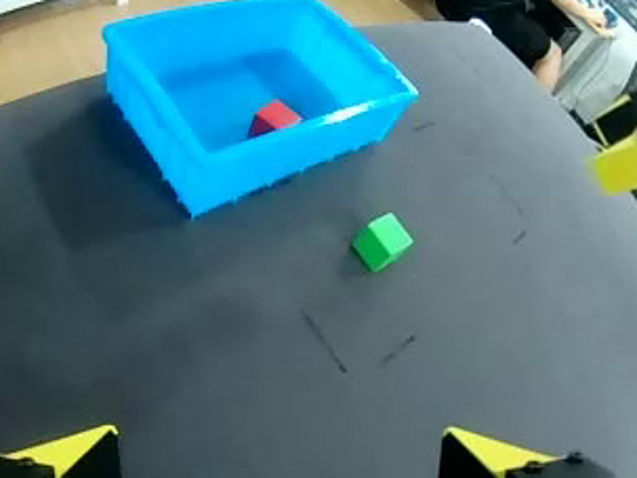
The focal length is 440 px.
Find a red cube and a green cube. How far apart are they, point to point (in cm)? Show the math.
Red cube: at (274, 116), depth: about 34.3 cm
Green cube: at (379, 243), depth: about 32.4 cm
Difference across the image: about 13.0 cm
Depth difference = 34.3 - 32.4 = 1.9 cm
Distance = sqrt(difference across the image^2 + depth difference^2) = sqrt(13.0^2 + 1.9^2) = 13.1 cm
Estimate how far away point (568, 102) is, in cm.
217.3
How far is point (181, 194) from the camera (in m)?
0.311
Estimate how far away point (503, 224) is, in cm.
42.3
